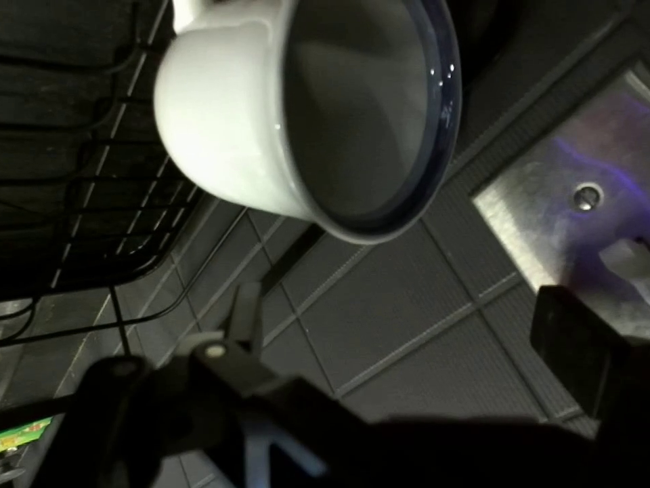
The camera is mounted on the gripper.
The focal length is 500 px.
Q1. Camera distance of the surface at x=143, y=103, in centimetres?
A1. around 22.3cm

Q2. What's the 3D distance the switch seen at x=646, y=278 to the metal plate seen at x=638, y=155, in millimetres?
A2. around 37mm

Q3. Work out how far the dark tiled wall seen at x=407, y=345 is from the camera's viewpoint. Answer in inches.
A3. around 8.8in

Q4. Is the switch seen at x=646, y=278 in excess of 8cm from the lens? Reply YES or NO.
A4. YES

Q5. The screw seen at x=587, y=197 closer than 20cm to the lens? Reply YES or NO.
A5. YES

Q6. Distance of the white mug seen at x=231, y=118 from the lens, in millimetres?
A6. around 147mm

